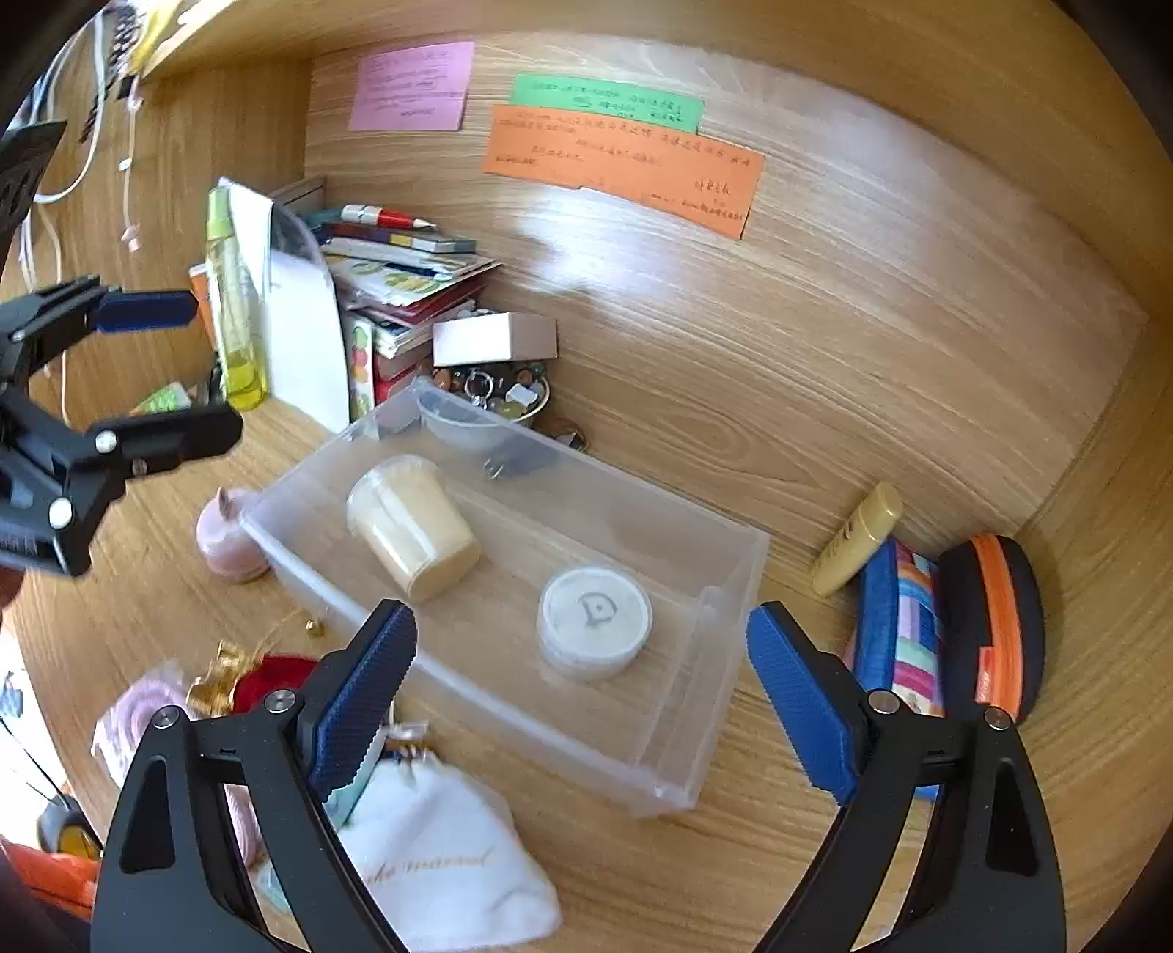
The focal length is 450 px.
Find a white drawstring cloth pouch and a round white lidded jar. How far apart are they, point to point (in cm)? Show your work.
White drawstring cloth pouch: at (448, 858), depth ≈ 13.4 cm
Round white lidded jar: at (594, 622), depth ≈ 24.1 cm
Gap across the image ≈ 10.1 cm
Depth gap = 24.1 − 13.4 = 10.7 cm
Total distance = √(gap across the image² + depth gap²) = √(10.1² + 10.7²) = 14.7 cm
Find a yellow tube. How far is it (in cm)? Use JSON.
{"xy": [858, 539], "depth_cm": 28.0}
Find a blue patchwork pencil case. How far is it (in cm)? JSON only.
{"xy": [899, 631], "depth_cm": 22.7}
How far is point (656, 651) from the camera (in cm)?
27.0
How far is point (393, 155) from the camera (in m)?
0.310
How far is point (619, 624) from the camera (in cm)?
24.1
